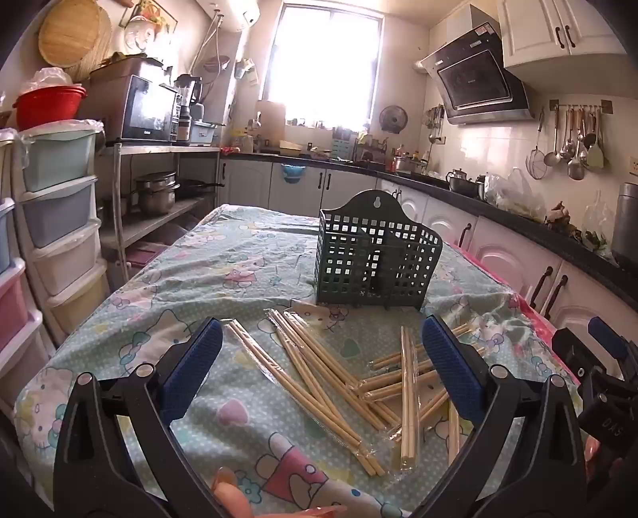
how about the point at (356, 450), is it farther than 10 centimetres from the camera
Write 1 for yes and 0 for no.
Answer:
1
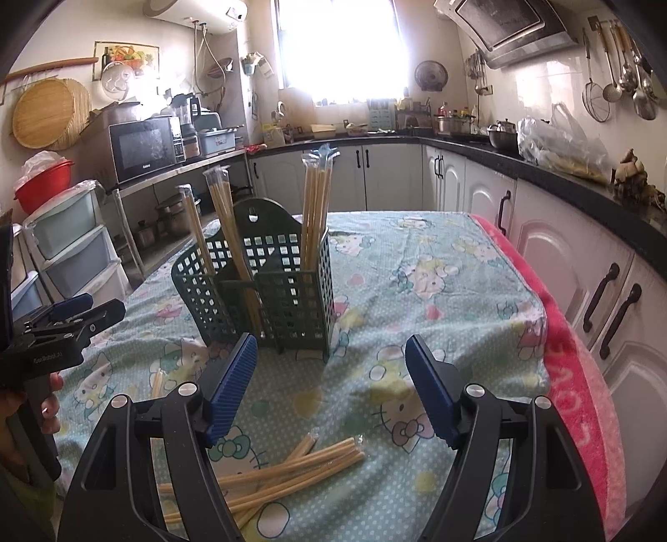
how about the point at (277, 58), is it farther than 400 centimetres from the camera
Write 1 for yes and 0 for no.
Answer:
0
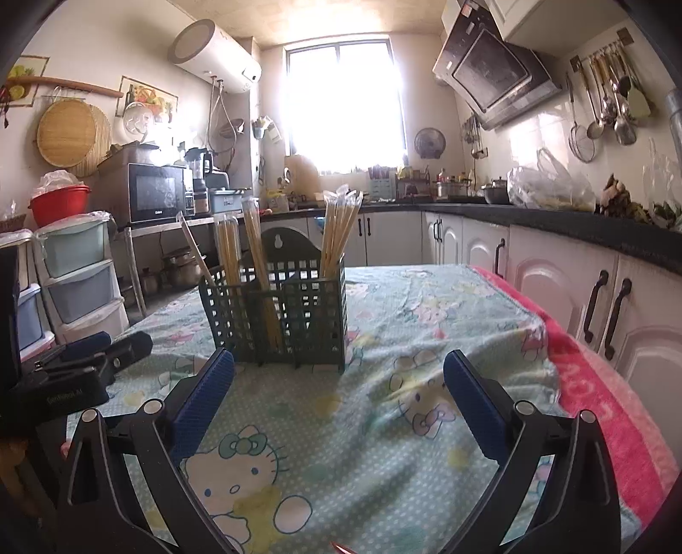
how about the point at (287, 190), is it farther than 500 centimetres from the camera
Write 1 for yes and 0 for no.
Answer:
0
